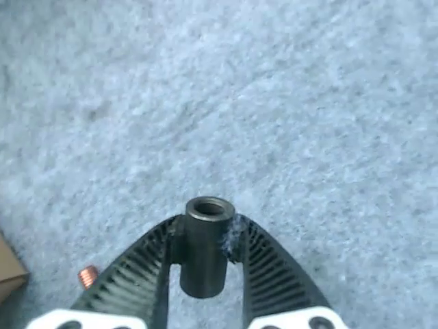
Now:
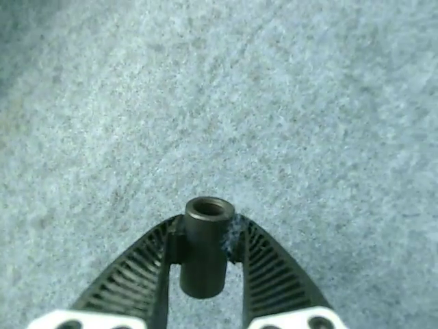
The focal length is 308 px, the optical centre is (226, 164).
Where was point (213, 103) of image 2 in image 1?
[322, 43]
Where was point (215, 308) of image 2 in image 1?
hidden
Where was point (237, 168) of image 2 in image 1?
[328, 122]
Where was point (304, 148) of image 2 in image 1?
[409, 122]
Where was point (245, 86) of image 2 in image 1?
[365, 35]
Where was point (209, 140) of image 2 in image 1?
[305, 82]
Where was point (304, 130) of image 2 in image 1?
[415, 104]
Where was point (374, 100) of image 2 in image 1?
out of view
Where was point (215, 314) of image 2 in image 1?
hidden
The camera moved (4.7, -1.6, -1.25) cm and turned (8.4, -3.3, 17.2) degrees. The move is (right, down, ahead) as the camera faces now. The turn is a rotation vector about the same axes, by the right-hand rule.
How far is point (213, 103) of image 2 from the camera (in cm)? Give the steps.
In image 1: (322, 43)
Lens distortion: small
Without the rotation = (322, 43) rotated by (-8.4, 3.3, -17.2) degrees = (304, 66)
Parallax in x = 304 - 213 = 91 px
Pixels from centre = 304 - 226 = 78 px
Depth = (focal length · move right - pixels from centre · move ahead) / parallax = (308 · 4.7 - 78 · (-1.25)) / 91 = (1447.6 - (-97.5)) / 91 = 1545.1 / 91 = 17.0 cm
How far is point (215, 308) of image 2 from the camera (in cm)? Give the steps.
In image 1: hidden, so can't triangulate
Depth by eye ≈ 15.5 cm
